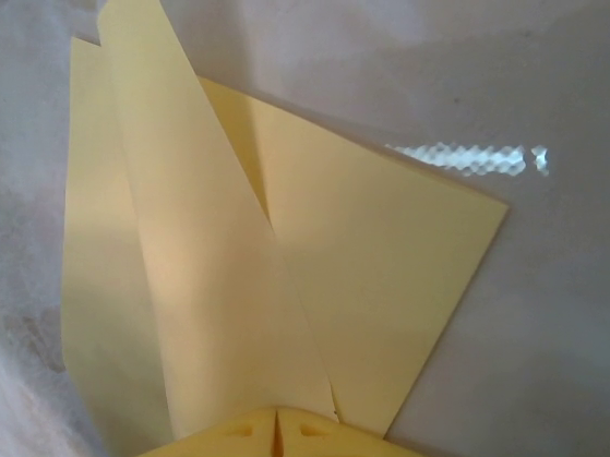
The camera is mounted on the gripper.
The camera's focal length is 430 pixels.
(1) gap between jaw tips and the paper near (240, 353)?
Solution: About 0.8 in
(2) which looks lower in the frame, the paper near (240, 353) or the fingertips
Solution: The fingertips
